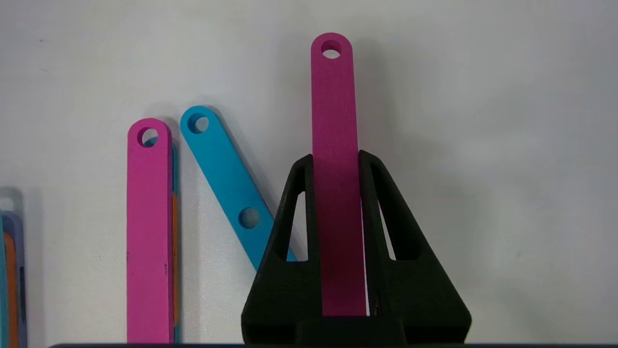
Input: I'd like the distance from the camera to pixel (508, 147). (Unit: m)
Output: 0.144
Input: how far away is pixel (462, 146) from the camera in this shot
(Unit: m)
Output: 0.145
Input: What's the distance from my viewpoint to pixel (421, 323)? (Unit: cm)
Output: 6.9
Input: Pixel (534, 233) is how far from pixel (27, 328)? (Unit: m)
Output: 0.244
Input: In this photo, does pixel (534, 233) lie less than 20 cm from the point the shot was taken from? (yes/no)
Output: yes
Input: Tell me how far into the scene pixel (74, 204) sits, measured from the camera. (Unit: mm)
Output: 155
